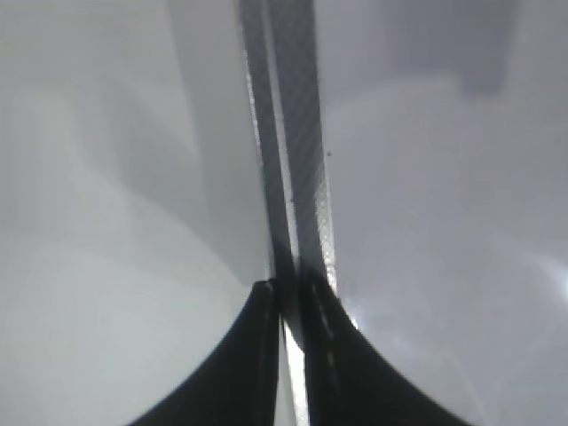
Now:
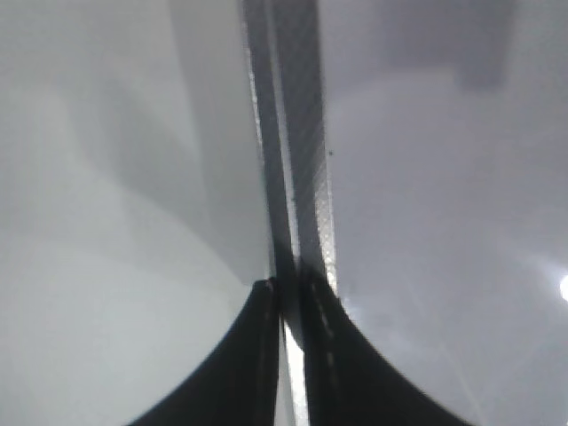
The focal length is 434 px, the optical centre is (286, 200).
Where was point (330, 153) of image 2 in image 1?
[328, 154]
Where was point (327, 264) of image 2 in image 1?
[327, 264]
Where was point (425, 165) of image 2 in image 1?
[424, 169]
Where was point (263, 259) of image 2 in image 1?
[262, 260]
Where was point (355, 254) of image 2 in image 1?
[356, 257]
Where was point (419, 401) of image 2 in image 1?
on the gripper
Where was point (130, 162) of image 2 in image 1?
[134, 168]
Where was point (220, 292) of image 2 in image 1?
[222, 296]
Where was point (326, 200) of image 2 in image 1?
[324, 200]
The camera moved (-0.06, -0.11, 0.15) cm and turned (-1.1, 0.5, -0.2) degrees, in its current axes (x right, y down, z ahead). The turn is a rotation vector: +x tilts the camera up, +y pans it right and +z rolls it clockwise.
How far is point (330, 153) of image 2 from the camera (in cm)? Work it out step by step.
In image 1: (328, 154)
Lens distortion: small
Without the rotation = (328, 154) rotated by (1.1, -0.5, 0.2) degrees = (324, 146)
Parallax in y = 146 - 153 = -7 px, too small to triangulate
Estimated depth ≈ 10.8 cm
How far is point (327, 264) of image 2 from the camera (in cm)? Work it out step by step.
In image 1: (327, 264)
Lens distortion: small
Without the rotation = (327, 264) rotated by (1.1, -0.5, 0.2) degrees = (323, 256)
Parallax in y = 256 - 264 = -8 px, too small to triangulate
Estimated depth ≈ 11.9 cm
